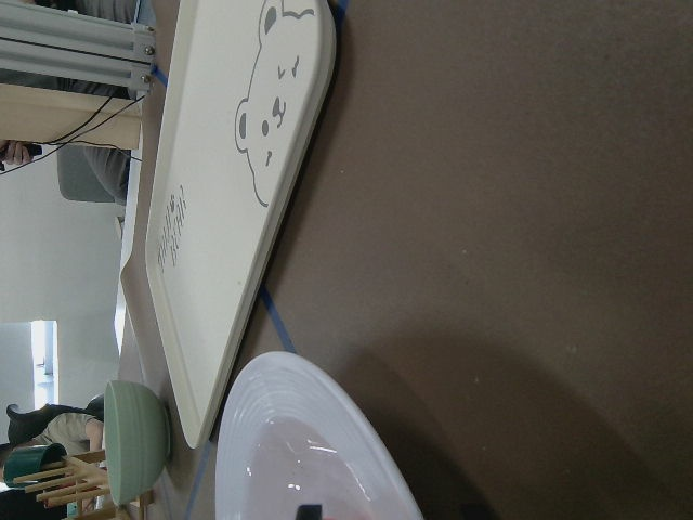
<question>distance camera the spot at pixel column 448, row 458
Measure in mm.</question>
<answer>Estimated at 178 mm.</answer>
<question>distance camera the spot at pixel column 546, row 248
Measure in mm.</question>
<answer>Estimated at 143 mm.</answer>
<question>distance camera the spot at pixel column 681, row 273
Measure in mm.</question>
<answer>Estimated at 113 mm.</answer>
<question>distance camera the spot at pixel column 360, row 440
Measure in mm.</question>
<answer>Estimated at 161 mm.</answer>
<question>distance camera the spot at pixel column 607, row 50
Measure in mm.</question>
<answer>Estimated at 126 mm.</answer>
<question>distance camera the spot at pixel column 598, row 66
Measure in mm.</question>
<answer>Estimated at 129 mm.</answer>
